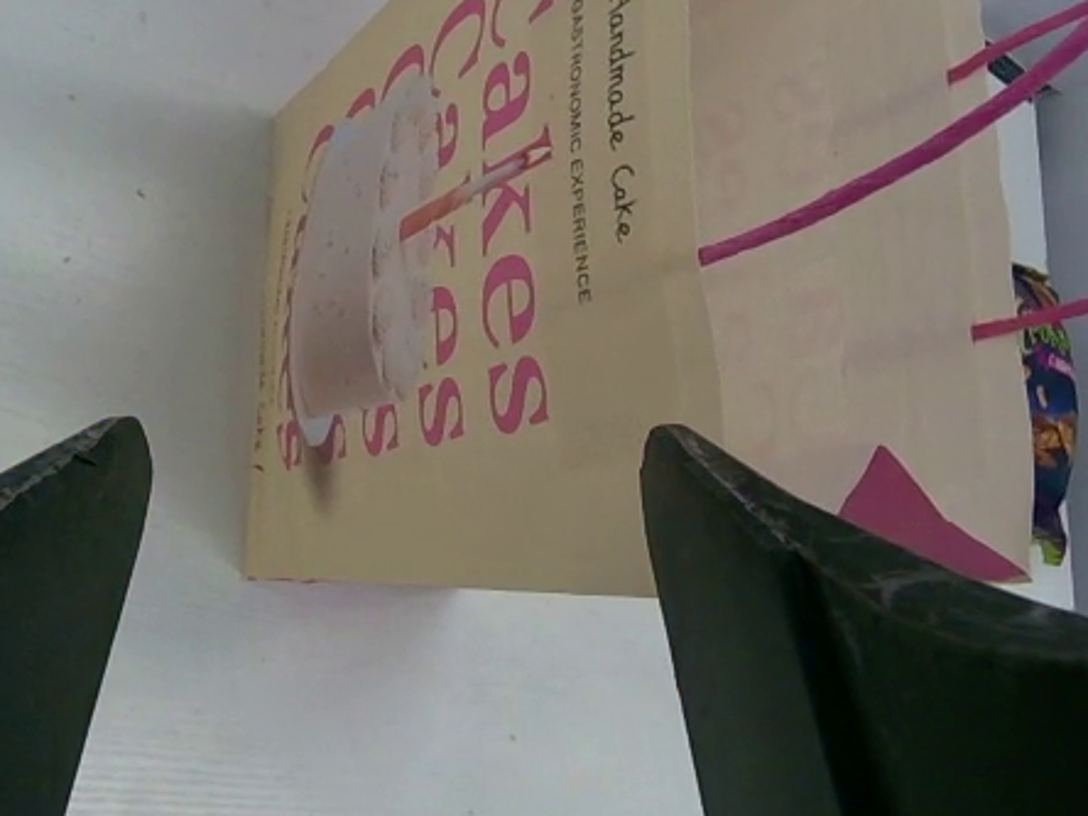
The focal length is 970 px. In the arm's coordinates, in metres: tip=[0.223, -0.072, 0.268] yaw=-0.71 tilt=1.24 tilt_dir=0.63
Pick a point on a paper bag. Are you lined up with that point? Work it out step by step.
Paper bag: at (469, 376)
Spot straight below the gripper: (25, 542)
Offset right in the picture ≈ 0.069 m
Offset up in the picture ≈ 0.036 m
Picture right, in the arm's axes = (cos(yaw), sin(yaw)) = (cos(-0.71), sin(-0.71)) = (0.758, -0.652)
Picture up, in the arm's axes = (-sin(yaw), cos(yaw)) = (0.652, 0.758)
Move = offset right * picture right + offset up * picture up = 0.069 * (0.758, -0.652) + 0.036 * (0.652, 0.758) = (0.076, -0.018) m
Target = tip + move = (0.223, -0.072) + (0.076, -0.018) = (0.299, -0.090) m
Distance to move = sqrt(0.076^2 + (-0.018)^2) = 0.078 m
Lined up (within 0.02 m)? 0.078 >= 0.02, so no
